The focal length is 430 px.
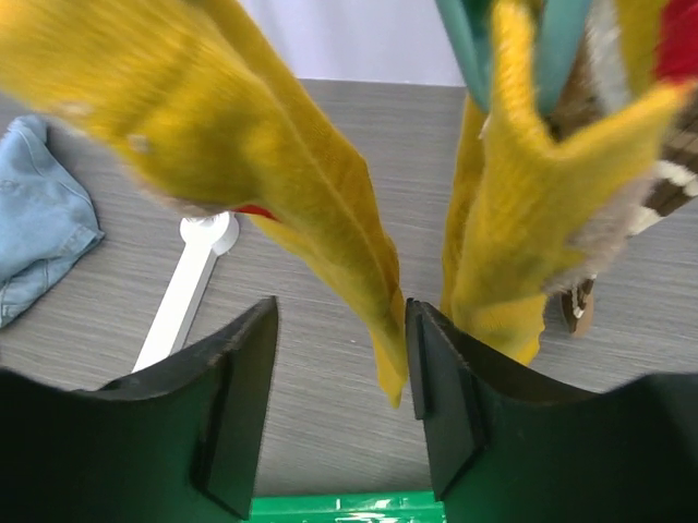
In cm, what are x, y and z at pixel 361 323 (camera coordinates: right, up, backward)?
(1.0, -5.9, -40.4)

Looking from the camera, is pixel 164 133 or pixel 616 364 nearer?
pixel 164 133

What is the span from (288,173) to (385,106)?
0.478 m

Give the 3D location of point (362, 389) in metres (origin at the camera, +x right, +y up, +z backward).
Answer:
(0.011, -0.114, -0.378)

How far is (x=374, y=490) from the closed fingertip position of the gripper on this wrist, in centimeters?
25.5

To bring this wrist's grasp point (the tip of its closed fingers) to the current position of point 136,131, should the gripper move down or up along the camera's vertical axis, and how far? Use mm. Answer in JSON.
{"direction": "up", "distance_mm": 36}

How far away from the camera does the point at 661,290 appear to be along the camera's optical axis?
367 millimetres

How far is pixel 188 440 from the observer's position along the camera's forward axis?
7.0 cm

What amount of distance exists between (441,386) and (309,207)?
0.181 ft

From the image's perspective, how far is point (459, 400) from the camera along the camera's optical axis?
87mm

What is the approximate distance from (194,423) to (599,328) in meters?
0.378

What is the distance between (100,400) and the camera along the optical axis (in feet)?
0.152

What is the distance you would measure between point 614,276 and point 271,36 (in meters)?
0.466

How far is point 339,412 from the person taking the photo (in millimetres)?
373

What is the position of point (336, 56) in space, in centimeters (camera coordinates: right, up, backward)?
(-1.7, 25.2, -52.3)

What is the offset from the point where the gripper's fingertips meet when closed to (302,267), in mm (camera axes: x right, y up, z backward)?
(-47, 11, -293)

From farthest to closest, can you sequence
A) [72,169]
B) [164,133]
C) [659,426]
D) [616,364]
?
[72,169]
[616,364]
[164,133]
[659,426]

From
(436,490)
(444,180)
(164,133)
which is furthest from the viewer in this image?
(444,180)

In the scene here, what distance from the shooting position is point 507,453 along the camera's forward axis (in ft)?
0.200

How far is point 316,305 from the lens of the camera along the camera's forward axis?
42.1 cm

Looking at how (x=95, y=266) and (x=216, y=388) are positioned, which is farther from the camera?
(x=95, y=266)

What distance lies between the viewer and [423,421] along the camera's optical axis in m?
0.128

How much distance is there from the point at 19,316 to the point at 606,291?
61.7 centimetres

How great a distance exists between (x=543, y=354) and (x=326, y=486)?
0.212 metres

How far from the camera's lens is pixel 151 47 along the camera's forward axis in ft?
0.186

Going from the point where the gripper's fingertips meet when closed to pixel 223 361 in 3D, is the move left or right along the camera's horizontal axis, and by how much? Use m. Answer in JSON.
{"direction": "left", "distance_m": 0.024}

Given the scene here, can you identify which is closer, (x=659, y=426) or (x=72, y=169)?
(x=659, y=426)
